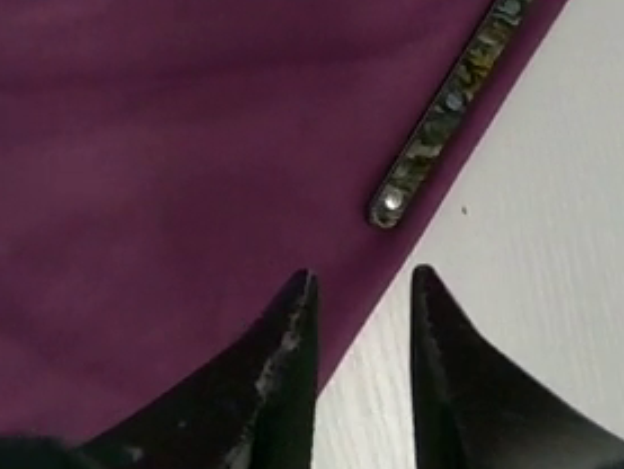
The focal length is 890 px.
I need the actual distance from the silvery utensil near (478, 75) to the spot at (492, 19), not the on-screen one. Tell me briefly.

They're about 0.9 inches apart.

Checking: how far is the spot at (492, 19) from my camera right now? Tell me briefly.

Approximately 13.6 inches.

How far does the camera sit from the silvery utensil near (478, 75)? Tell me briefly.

Maybe 13.6 inches.

